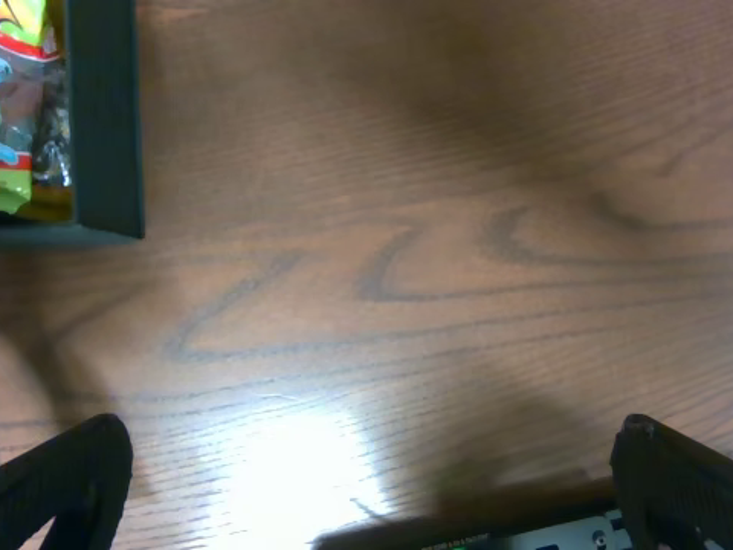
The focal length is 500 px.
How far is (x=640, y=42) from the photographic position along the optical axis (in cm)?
35.1

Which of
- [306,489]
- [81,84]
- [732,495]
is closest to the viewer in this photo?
[732,495]

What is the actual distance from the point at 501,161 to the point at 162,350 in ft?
0.88

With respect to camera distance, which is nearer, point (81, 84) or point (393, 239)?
point (81, 84)

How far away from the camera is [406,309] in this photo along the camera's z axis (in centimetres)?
34.2

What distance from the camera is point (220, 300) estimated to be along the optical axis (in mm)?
338

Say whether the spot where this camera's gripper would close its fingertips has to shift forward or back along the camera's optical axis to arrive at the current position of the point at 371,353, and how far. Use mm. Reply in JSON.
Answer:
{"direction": "forward", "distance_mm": 245}

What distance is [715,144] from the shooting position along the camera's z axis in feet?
1.15

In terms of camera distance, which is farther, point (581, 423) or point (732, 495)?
point (581, 423)

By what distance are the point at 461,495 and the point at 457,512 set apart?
12mm

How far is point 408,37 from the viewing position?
1.138ft

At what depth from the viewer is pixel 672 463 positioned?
0.08 meters

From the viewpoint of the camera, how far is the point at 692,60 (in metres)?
0.35

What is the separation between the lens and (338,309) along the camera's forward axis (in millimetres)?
340

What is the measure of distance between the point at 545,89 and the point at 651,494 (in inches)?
12.77

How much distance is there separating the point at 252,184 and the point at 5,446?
0.796 feet

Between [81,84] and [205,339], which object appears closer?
[81,84]

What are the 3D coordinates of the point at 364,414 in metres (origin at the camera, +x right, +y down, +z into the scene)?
(-0.002, 0.095, 0.339)

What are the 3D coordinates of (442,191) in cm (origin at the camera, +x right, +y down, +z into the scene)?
(5.3, -5.8, 34.5)

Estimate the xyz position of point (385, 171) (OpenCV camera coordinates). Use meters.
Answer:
(0.013, -0.072, 0.344)

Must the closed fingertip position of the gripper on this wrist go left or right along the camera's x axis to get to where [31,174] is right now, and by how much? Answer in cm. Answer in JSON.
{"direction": "left", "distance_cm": 18.3}

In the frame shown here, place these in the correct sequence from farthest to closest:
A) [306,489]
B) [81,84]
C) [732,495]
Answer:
1. [306,489]
2. [81,84]
3. [732,495]

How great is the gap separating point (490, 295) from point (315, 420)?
14.8 cm

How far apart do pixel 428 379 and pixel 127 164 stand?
244 millimetres

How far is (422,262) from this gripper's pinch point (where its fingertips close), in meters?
0.26

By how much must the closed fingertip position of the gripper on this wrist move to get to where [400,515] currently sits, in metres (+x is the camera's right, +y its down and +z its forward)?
(0.023, 0.130, 0.243)

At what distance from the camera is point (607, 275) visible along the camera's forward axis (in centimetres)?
34.6
